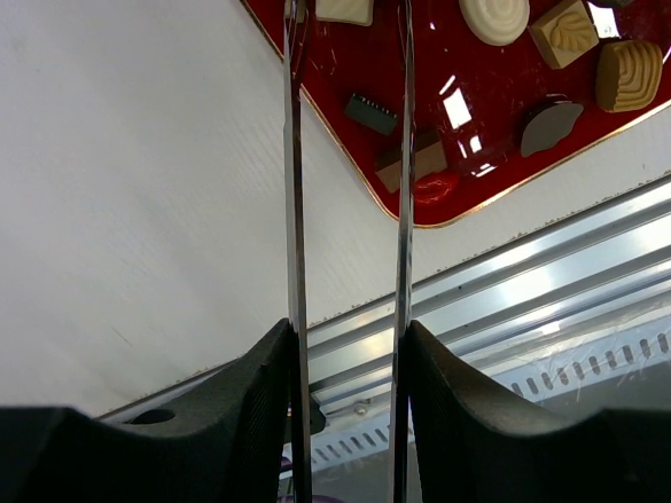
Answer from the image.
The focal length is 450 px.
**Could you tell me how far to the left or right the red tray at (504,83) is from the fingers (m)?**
right by 0.075 meters

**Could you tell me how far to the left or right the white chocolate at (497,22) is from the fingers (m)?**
right by 0.065 meters

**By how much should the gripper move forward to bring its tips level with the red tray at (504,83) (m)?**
about 0.129 meters

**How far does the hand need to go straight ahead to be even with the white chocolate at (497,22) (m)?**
about 0.127 meters

